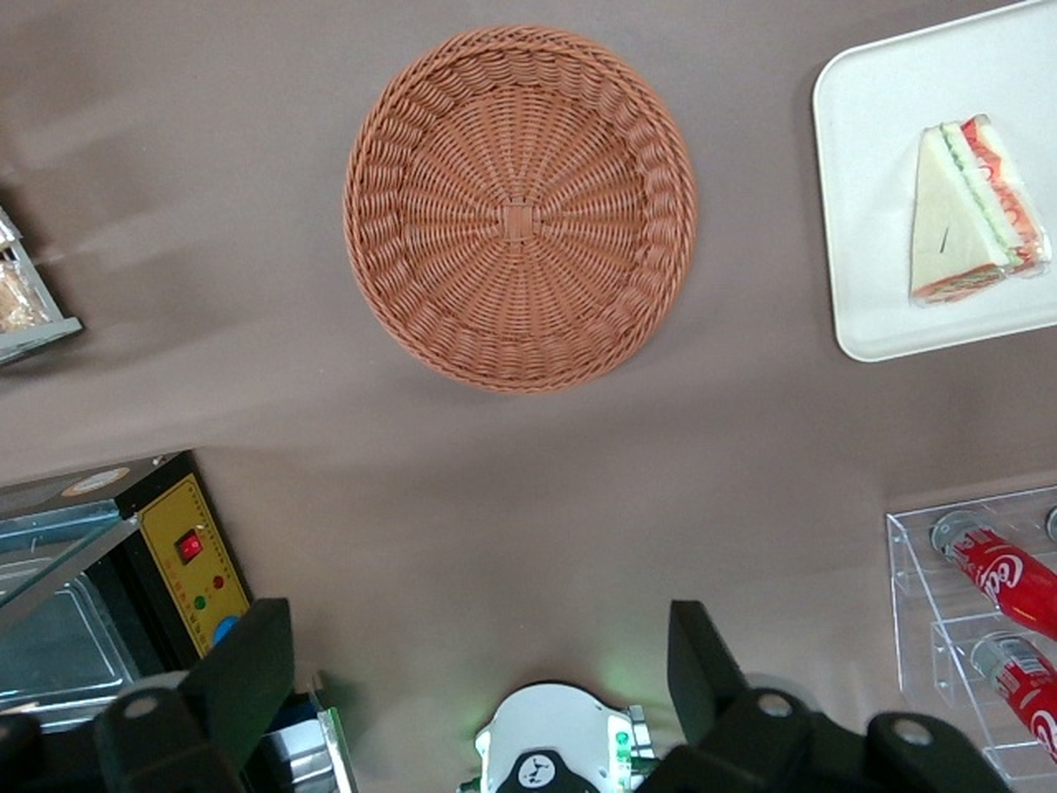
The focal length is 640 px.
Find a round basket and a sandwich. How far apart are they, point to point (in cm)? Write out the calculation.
Round basket: at (522, 199), depth: about 55.9 cm
Sandwich: at (978, 230), depth: about 48.0 cm
Offset in the image plane: about 34.8 cm
Depth offset = 55.9 - 48.0 = 7.9 cm
Total distance = sqrt(offset in the image plane^2 + depth offset^2) = sqrt(34.8^2 + 7.9^2) = 35.7 cm
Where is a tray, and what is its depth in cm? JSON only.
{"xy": [988, 61], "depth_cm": 51.5}
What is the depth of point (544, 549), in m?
0.690
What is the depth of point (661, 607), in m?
0.702
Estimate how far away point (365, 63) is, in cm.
54.9
